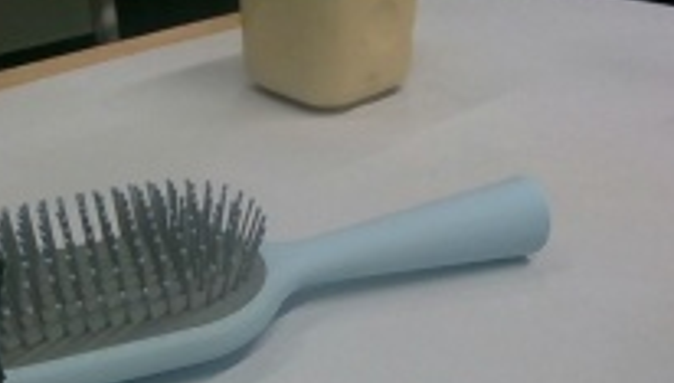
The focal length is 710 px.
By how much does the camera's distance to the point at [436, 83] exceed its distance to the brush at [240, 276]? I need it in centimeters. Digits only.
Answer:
23.7
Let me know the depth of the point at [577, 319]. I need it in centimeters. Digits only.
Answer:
25.3
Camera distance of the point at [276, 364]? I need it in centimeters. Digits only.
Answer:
22.4
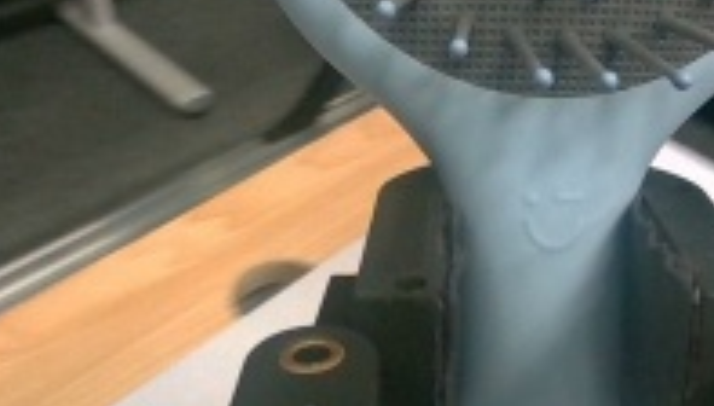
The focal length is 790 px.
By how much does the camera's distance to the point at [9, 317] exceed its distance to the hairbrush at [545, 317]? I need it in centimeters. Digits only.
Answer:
32.2
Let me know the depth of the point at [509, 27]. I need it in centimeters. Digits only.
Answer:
8.3
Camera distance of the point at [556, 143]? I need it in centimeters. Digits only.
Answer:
8.6
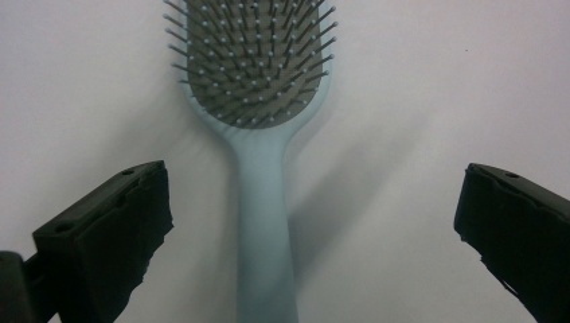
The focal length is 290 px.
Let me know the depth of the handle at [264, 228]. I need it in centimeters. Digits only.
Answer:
12.8
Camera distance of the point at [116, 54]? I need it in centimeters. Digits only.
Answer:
15.1
